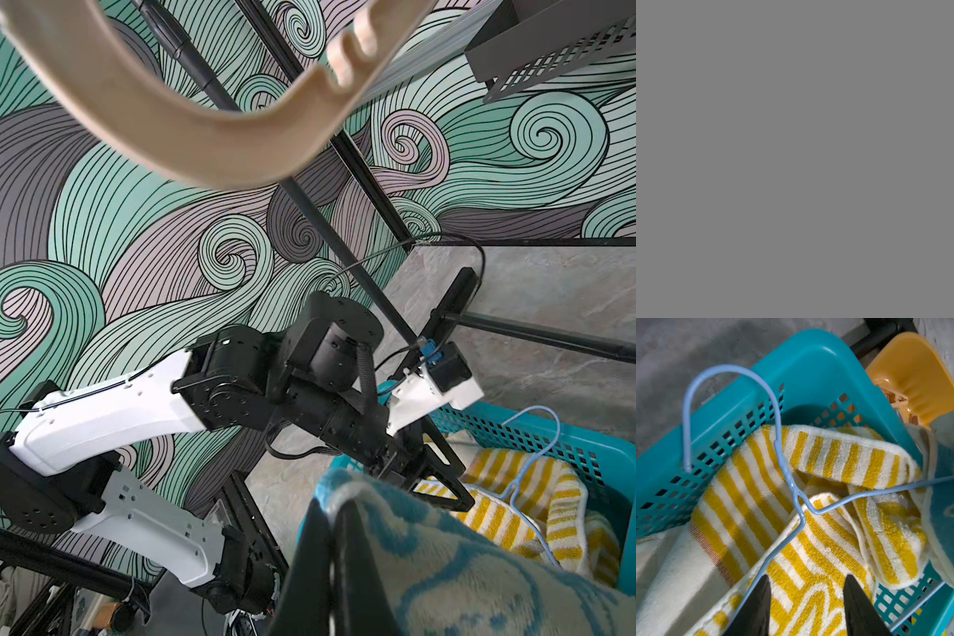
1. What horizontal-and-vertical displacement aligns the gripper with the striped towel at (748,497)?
2.0 inches left, 0.2 inches up
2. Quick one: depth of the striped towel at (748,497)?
approximately 6.1 inches
